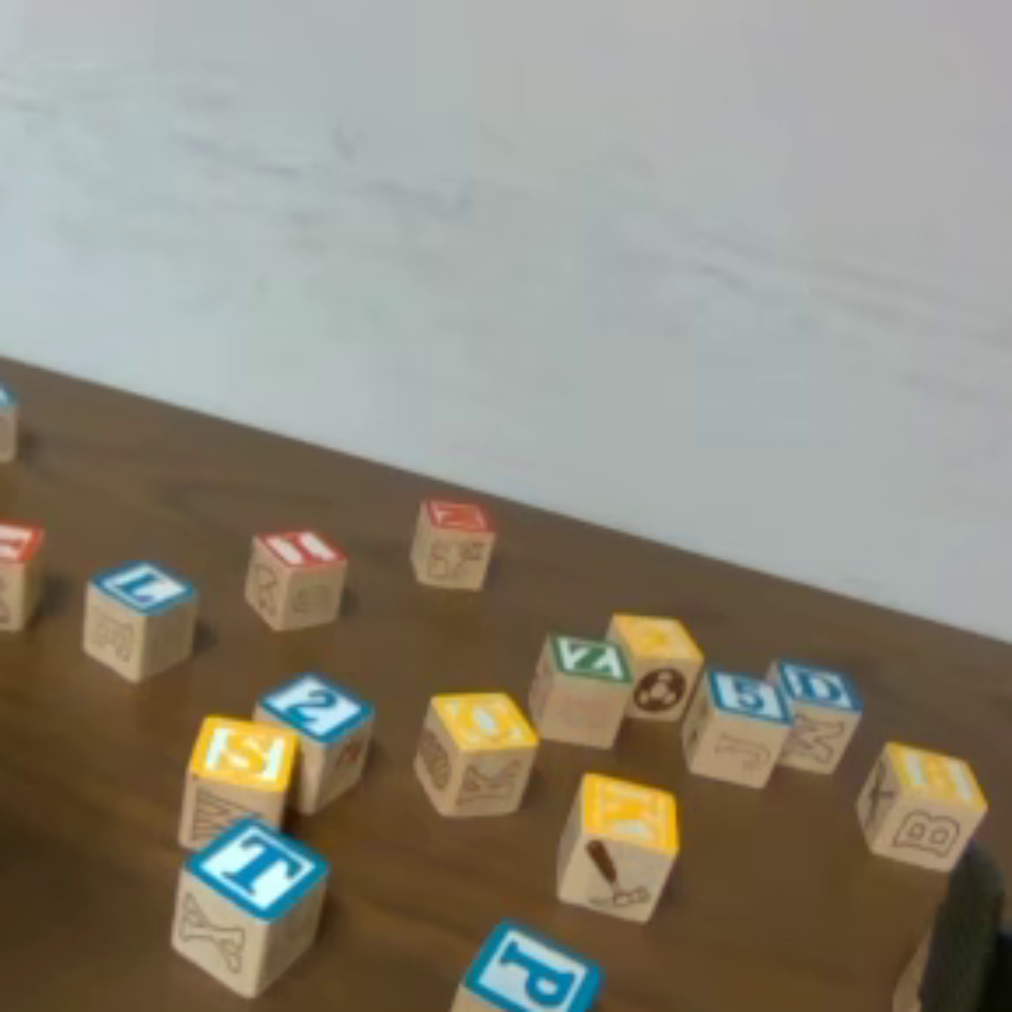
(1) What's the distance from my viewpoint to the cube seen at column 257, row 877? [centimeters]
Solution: 30.2 centimeters or so.
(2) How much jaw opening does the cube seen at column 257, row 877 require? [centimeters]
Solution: 4.1 centimeters, roughly.
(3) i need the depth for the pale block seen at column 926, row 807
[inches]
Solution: Somewhere near 15.9 inches.
